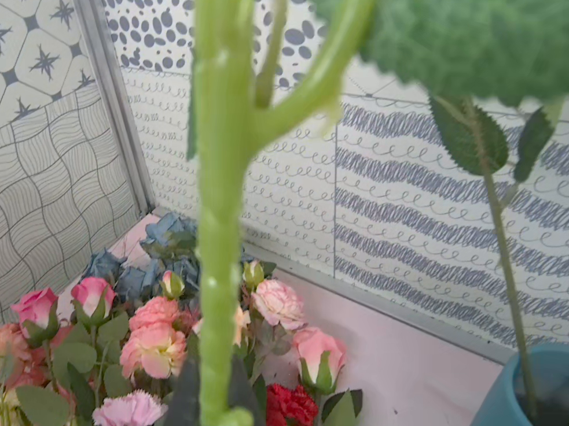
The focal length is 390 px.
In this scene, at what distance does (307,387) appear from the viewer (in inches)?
17.96

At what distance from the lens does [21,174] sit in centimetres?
51.7

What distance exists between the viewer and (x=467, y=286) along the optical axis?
20.43 inches

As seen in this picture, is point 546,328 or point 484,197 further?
point 546,328

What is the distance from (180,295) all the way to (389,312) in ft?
0.906

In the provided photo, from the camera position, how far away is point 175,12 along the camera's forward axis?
0.485 meters

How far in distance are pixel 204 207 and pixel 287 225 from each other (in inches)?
21.50

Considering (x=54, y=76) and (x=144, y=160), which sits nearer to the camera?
(x=54, y=76)

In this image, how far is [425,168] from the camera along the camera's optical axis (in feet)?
1.501

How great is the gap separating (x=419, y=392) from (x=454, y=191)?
0.677 feet

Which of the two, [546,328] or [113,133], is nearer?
[546,328]

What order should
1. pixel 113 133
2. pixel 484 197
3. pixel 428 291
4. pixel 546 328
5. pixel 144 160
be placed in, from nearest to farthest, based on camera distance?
pixel 484 197, pixel 546 328, pixel 428 291, pixel 113 133, pixel 144 160

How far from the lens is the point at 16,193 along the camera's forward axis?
521 mm

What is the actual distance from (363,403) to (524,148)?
342 millimetres

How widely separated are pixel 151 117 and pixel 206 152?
2.043 feet

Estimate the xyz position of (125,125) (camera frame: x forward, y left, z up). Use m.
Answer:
(0.647, 0.286, 0.148)

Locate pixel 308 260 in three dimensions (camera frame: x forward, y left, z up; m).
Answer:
(0.630, -0.029, -0.064)

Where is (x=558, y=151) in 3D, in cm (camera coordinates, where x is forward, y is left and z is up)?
(39.3, -23.2, 5.5)

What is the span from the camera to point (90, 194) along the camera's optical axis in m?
0.650

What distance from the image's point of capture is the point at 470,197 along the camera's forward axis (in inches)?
17.83

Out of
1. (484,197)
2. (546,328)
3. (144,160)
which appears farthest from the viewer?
(144,160)

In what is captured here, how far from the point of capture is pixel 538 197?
0.424 metres

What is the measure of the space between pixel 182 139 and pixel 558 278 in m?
0.493
